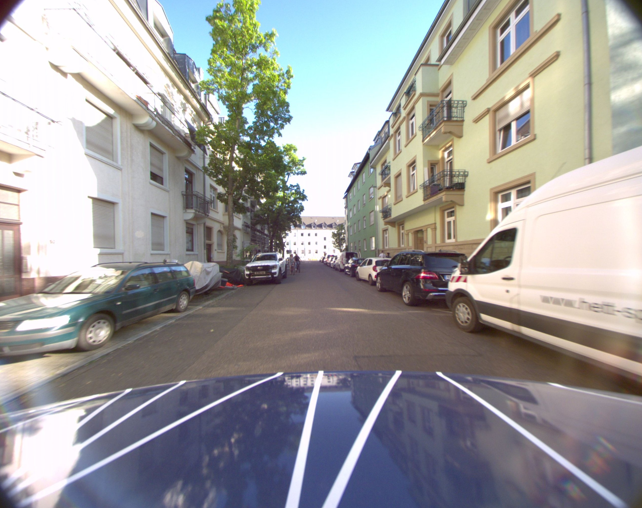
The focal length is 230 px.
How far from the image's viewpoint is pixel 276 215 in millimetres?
31776

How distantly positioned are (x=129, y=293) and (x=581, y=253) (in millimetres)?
7305

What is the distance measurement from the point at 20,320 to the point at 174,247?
32.8ft

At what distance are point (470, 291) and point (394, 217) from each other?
13.6 meters

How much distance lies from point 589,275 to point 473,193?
9.24 m

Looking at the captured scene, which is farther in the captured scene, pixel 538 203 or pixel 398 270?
pixel 398 270

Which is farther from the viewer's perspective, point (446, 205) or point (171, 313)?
point (446, 205)

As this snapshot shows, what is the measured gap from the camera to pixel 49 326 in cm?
348

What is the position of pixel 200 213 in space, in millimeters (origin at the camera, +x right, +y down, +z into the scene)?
(-8321, -2783, 15855)

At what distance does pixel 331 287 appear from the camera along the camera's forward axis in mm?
11925

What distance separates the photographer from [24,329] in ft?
11.0

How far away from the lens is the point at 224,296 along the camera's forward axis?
10.1 m

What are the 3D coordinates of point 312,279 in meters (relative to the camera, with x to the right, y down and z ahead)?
(-0.61, 1.79, 16.28)

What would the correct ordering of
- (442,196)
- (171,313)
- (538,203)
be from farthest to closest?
(442,196) → (171,313) → (538,203)

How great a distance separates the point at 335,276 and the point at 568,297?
15718 millimetres

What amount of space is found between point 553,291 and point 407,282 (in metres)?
4.23

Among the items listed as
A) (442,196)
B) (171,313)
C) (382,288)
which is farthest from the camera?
(442,196)

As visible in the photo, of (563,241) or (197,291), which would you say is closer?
(563,241)

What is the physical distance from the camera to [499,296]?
3744 mm

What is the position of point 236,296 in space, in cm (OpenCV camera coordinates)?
(-367, 186, 1001)

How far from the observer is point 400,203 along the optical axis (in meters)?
16.1

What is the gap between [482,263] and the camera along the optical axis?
14.5 ft

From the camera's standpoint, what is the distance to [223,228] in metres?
20.2
